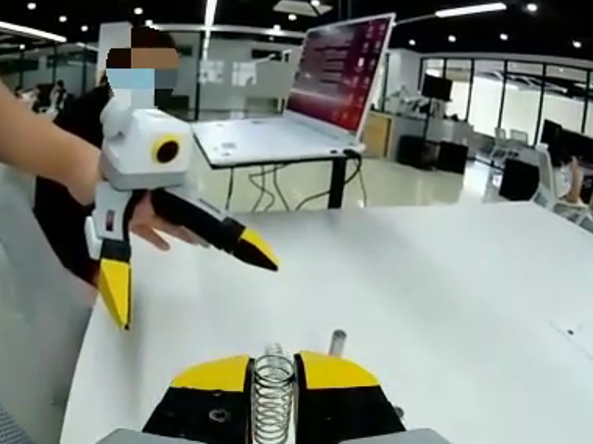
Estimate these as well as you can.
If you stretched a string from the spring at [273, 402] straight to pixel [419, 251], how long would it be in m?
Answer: 0.49
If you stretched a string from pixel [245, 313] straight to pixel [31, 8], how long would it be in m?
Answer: 6.17
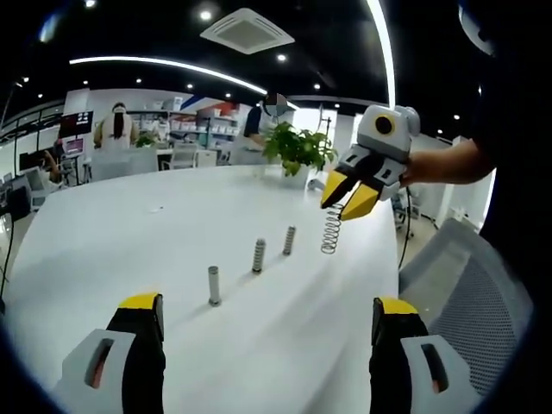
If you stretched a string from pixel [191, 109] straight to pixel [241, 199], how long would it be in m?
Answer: 4.97
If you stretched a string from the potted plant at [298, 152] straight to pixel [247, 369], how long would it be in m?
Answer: 0.86
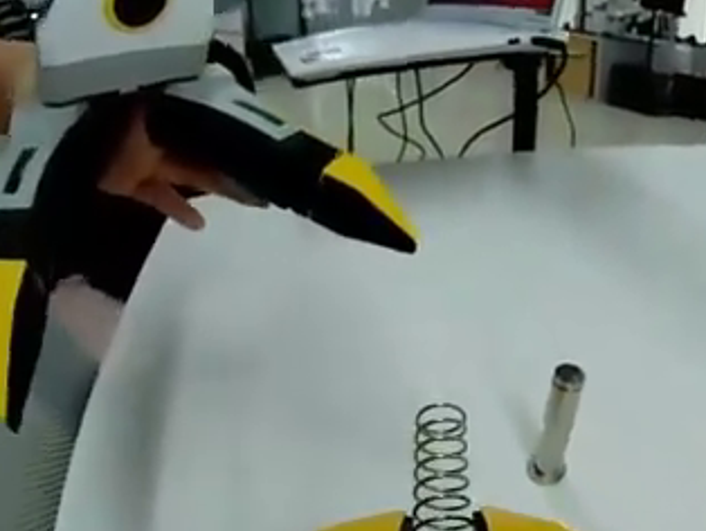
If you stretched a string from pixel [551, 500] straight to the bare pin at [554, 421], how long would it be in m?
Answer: 0.04
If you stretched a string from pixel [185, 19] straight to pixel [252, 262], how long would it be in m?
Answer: 0.23
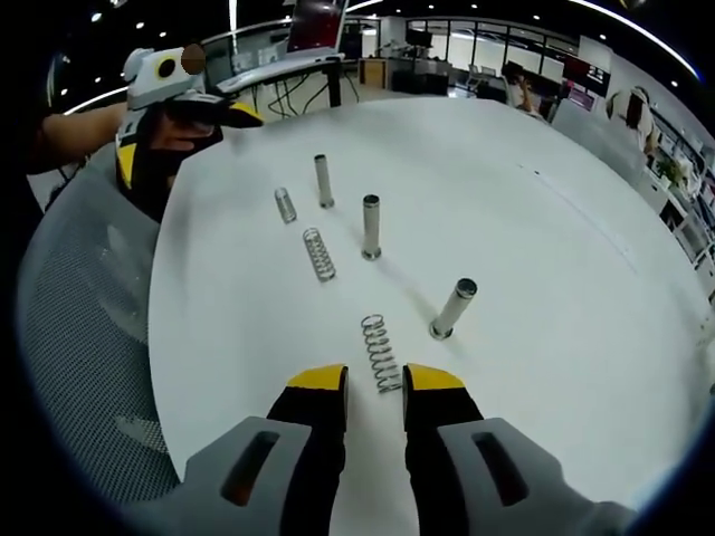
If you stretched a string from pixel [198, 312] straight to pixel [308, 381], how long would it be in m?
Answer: 0.15
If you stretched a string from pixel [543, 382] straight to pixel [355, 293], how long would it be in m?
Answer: 0.16
